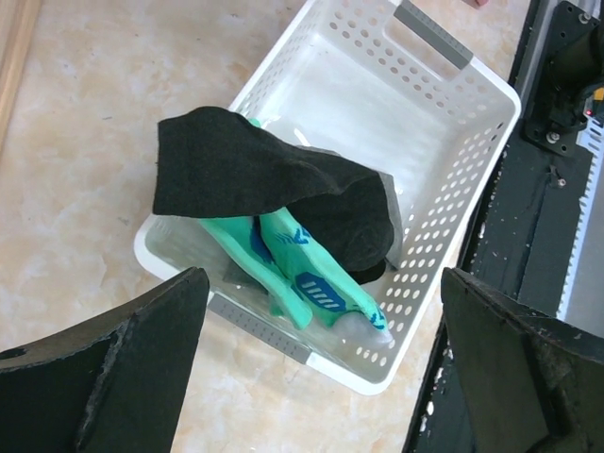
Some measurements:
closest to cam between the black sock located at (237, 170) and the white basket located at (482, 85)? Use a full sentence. In this photo, of the black sock located at (237, 170) and the white basket located at (482, 85), the one closer to the camera is the black sock.
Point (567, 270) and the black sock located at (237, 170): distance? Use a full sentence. distance from point (567, 270) to the black sock located at (237, 170) is roughly 39.4 centimeters
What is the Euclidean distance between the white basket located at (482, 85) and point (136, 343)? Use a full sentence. The distance separating the white basket located at (482, 85) and point (136, 343) is roughly 37.1 centimeters.
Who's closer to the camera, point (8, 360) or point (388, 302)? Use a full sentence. Measured from the camera, the closer of point (8, 360) and point (388, 302) is point (8, 360).
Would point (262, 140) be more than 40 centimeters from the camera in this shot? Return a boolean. False
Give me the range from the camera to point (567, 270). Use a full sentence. The z-distance from the camera to point (567, 270) is 43.9 centimeters.
